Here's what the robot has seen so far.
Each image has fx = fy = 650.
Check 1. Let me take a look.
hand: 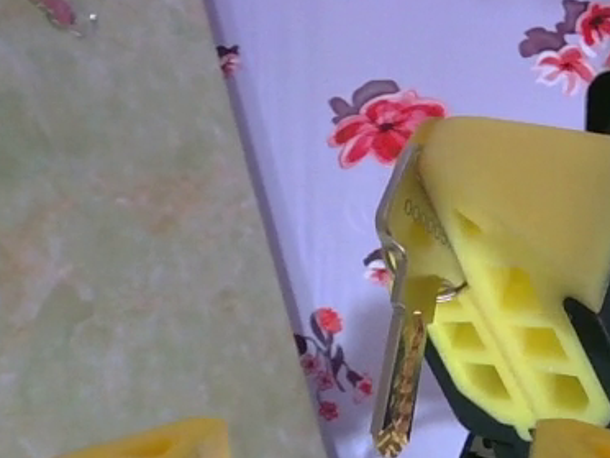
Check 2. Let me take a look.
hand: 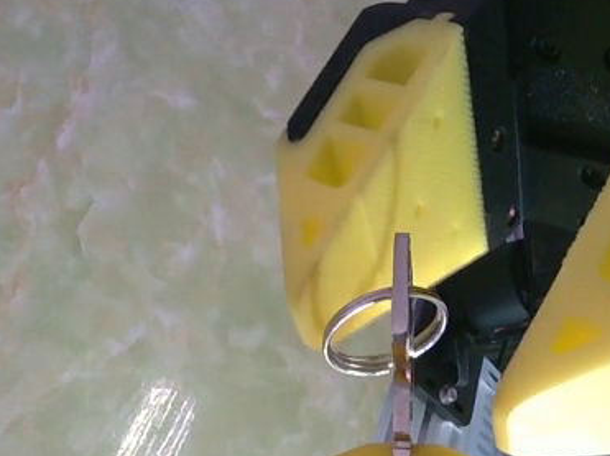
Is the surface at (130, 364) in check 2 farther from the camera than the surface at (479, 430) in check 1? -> yes
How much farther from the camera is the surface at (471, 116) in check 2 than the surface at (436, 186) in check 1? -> 22 millimetres
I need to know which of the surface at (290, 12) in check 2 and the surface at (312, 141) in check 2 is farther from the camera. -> the surface at (290, 12) in check 2
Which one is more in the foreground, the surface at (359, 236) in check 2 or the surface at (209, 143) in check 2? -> the surface at (359, 236) in check 2
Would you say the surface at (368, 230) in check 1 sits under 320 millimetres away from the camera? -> no
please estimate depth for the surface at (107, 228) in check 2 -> 322 millimetres
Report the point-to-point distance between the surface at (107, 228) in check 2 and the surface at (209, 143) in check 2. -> 85 millimetres
